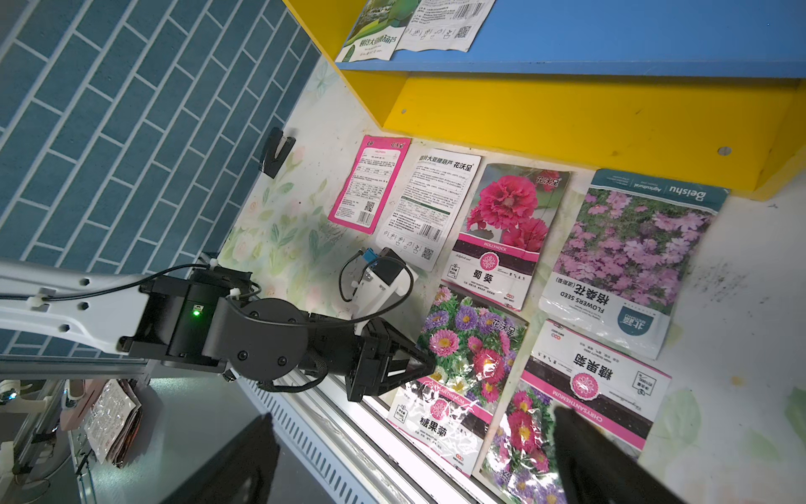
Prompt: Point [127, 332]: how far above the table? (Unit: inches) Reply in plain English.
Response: It's 10.1 inches up.

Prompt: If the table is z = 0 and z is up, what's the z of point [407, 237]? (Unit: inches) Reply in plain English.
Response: It's 0.0 inches up.

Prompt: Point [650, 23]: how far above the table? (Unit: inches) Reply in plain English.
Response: Its height is 5.5 inches.

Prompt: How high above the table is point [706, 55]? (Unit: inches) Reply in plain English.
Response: Its height is 5.5 inches.

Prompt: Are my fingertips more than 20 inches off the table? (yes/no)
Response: No.

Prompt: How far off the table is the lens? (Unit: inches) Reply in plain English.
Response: It's 14.0 inches up.

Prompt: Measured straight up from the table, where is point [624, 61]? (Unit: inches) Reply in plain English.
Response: It's 5.5 inches up.

